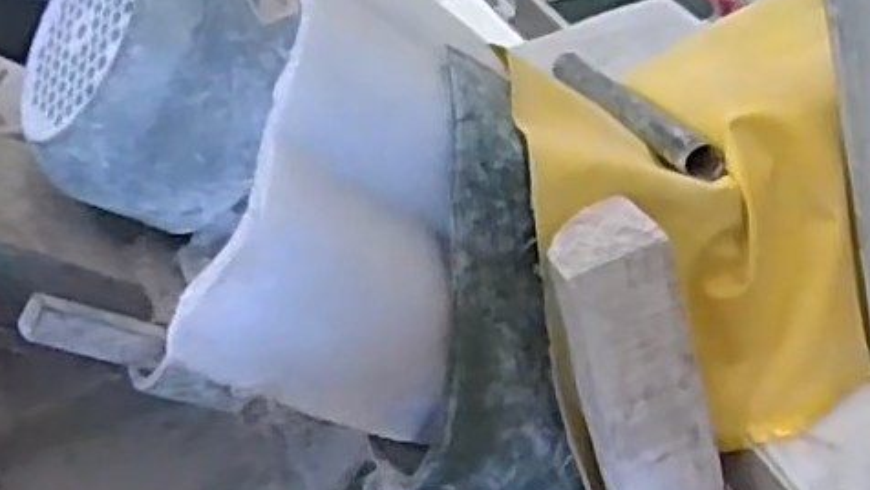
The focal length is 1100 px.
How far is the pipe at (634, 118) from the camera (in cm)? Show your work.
Endpoints: (554, 62), (722, 176)
Actual size ≈ 14.6 cm
Apparent size = √((722 − 554)² + (176 − 62)²) = 203 px
Depth = focal length × actual size / apparent size = 1100 × 14.6 / 203 = 79.1 cm
